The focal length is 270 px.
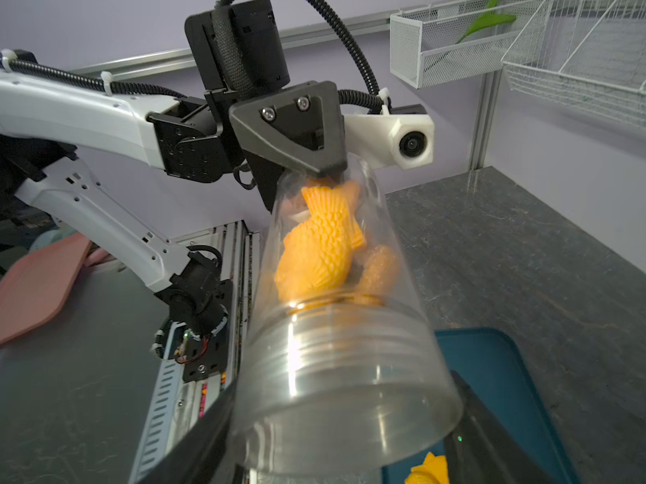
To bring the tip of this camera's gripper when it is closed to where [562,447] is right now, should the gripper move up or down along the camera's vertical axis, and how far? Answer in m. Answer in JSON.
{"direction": "down", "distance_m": 0.182}

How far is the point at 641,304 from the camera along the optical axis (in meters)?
0.412

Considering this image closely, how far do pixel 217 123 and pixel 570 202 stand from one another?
699 millimetres

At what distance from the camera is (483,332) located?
0.434 meters

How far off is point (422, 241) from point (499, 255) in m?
0.156

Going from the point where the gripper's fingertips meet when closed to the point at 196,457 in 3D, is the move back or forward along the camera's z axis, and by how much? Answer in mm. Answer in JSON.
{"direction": "back", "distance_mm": 28}

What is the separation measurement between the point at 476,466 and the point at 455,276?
0.519 metres

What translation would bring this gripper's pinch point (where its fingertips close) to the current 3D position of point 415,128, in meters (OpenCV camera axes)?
(0.060, -0.126, 0.096)

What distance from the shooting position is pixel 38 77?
0.261 m

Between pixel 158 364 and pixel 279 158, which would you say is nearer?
pixel 279 158

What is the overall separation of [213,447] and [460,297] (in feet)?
1.663

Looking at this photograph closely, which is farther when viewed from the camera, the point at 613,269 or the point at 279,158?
the point at 613,269

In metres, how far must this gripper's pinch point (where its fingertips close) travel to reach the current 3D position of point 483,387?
0.391

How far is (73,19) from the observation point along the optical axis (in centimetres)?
49.3

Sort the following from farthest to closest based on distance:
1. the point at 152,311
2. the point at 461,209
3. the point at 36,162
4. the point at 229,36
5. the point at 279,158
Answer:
the point at 461,209
the point at 152,311
the point at 36,162
the point at 229,36
the point at 279,158

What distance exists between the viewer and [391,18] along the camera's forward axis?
21.20 inches

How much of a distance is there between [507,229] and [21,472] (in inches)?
36.56

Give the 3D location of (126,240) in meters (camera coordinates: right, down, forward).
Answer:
(-0.269, -0.002, 0.397)

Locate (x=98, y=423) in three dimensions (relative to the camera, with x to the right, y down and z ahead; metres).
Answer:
(-0.352, 0.267, 0.465)

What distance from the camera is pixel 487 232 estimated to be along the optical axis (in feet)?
1.944

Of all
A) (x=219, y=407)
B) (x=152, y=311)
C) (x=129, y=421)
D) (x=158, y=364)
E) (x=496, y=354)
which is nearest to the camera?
(x=219, y=407)

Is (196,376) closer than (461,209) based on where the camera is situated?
Yes

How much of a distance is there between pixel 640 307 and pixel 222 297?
2.495 ft

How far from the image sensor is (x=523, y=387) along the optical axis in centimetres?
36.8

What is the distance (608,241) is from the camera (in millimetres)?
490

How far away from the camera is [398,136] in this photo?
19.3cm

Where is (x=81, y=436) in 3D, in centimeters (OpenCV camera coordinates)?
(-36.8, 27.9, 45.5)
